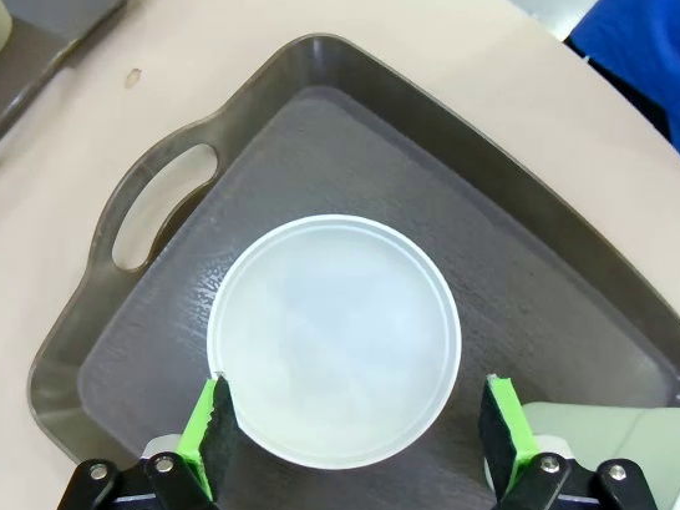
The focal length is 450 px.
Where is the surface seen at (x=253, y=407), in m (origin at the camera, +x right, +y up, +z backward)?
(-0.039, -0.068, -0.192)

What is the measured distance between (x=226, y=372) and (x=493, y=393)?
117 mm

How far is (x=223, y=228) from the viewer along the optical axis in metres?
0.252

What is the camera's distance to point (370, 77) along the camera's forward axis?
260 millimetres

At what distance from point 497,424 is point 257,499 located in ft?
0.555

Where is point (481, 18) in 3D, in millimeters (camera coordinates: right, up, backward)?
(108, 185, -306)

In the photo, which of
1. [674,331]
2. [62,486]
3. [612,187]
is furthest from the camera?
[612,187]

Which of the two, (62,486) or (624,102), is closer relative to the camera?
(62,486)

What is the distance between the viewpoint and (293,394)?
0.709 ft

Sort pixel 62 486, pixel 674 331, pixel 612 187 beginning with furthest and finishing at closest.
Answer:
pixel 612 187, pixel 674 331, pixel 62 486

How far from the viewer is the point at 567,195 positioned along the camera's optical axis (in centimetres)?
28.5

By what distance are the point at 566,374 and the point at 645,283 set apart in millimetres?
81

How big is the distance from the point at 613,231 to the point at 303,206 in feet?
0.722

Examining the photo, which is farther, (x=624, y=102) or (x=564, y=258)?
(x=624, y=102)

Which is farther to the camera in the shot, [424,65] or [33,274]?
[424,65]

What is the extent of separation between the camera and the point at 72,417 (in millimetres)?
214

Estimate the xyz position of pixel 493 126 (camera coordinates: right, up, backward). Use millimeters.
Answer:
(104, 88, -288)

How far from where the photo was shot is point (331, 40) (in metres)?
0.253

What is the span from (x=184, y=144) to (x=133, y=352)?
0.393 feet

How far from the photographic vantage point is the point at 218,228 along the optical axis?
9.90 inches

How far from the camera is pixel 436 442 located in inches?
9.50

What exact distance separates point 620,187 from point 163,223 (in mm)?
319

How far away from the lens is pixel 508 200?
0.875ft
